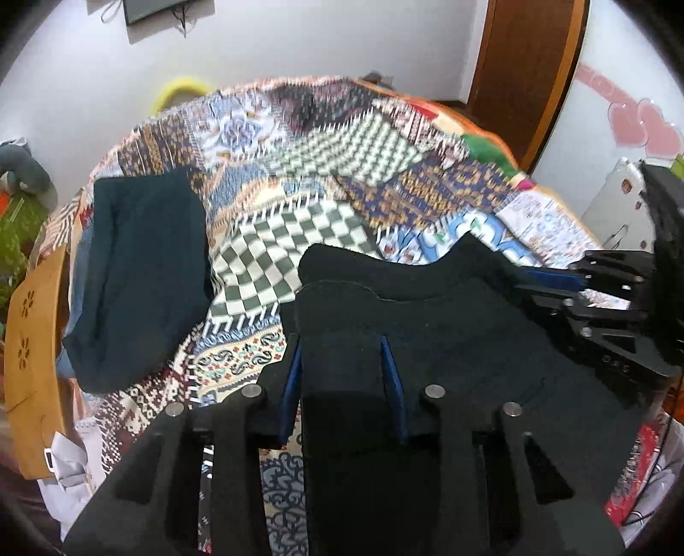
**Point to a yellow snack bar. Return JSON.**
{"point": null}

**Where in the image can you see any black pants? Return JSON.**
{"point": [449, 342]}

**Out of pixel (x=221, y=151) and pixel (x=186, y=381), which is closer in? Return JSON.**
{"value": "pixel (x=186, y=381)"}

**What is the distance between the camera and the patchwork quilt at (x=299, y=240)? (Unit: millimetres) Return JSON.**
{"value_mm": 248}

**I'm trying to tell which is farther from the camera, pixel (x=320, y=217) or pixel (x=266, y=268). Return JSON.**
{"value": "pixel (x=320, y=217)"}

